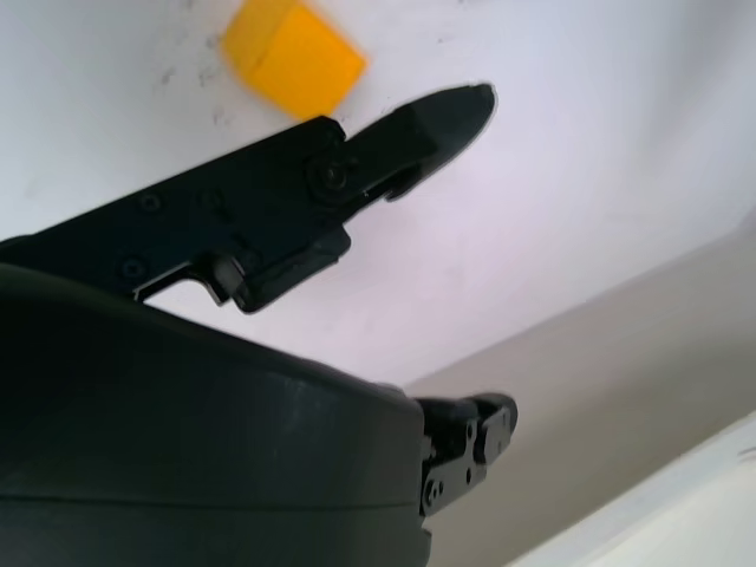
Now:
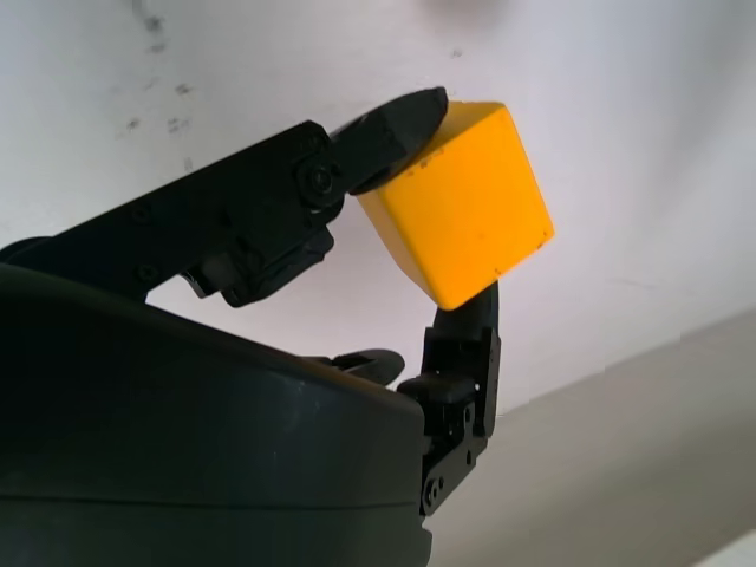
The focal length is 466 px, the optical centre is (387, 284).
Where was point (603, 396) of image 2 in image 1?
[589, 324]
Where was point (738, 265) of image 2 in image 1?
[718, 196]
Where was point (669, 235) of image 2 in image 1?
[656, 169]
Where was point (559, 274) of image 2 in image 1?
[553, 209]
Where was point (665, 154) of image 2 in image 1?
[656, 89]
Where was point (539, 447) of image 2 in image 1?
[530, 372]
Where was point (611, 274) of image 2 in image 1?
[601, 208]
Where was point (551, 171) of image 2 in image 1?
[549, 109]
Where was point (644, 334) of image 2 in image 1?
[629, 265]
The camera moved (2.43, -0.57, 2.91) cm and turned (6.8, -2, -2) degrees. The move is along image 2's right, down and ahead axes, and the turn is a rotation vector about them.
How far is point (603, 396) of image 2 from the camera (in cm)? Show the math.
Same point in image 1: (589, 324)
Lens distortion: small
With the camera's turn undone = (589, 324) rotated by (-6.8, 2, 2) degrees = (610, 389)
Shift in x = 610 − 603 = 7 px, too small to triangulate
Depth by eye ≈ 73.1 cm
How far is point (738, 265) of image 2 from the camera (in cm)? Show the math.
Same point in image 1: (718, 196)
Lens distortion: small
With the camera's turn undone = (718, 196) rotated by (-6.8, 2, 2) degrees = (740, 263)
Shift in x = 740 − 738 = 2 px, too small to triangulate
Depth by eye ≈ 65.2 cm
